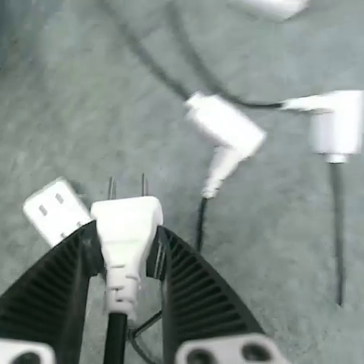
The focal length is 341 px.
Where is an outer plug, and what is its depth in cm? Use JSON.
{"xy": [338, 122], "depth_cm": 26.7}
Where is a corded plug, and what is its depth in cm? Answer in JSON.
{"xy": [226, 129], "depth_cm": 23.3}
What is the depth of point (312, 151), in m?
0.280
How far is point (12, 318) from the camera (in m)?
0.083
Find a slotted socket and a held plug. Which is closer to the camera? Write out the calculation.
Slotted socket: at (56, 207), depth ≈ 22.2 cm
Held plug: at (127, 220), depth ≈ 13.0 cm
Depths: 13.0 < 22.2
Closer to the camera: held plug
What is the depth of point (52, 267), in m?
0.104
